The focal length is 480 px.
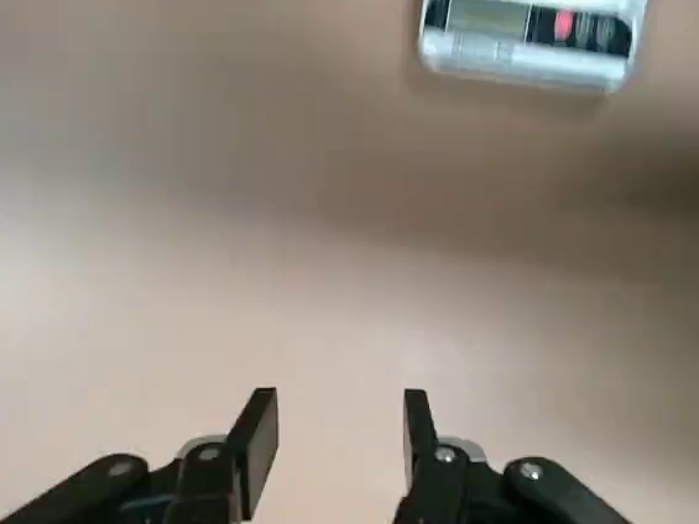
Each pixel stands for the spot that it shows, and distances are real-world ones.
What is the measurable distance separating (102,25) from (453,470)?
369mm

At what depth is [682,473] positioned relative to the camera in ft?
1.292

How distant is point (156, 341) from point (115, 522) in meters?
0.298

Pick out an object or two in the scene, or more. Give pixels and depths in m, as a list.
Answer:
- scale (538, 26): 0.315 m

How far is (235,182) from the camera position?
0.354 m

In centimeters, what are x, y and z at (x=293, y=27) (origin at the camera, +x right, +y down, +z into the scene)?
(-3.9, -16.4, 33.4)

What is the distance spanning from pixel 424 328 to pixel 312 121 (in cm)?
17.7

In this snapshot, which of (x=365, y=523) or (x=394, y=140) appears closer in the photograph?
(x=394, y=140)

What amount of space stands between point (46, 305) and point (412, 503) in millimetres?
379

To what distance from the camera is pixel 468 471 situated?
0.102m

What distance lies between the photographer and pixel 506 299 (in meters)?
0.368

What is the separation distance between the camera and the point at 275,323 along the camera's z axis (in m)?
0.374

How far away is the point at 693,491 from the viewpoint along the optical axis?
0.397 meters

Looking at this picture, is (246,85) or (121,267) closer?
(246,85)

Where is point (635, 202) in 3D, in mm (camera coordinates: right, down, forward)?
(216, -45, 352)

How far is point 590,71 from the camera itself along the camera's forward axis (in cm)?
32.0

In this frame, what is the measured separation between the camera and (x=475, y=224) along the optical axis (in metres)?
0.357

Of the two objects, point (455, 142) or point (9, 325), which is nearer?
point (455, 142)
